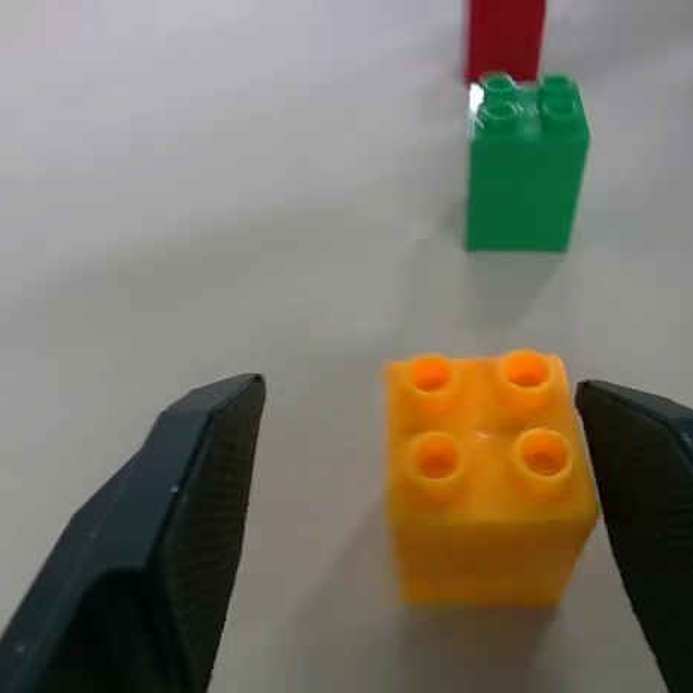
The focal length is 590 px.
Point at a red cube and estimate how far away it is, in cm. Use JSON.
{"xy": [505, 33], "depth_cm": 22.5}
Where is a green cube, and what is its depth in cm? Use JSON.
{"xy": [524, 160], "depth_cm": 16.1}
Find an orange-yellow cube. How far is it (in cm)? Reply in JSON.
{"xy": [490, 474], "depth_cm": 9.2}
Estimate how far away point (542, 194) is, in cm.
16.7
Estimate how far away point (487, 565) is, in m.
0.100
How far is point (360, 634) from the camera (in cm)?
10.9
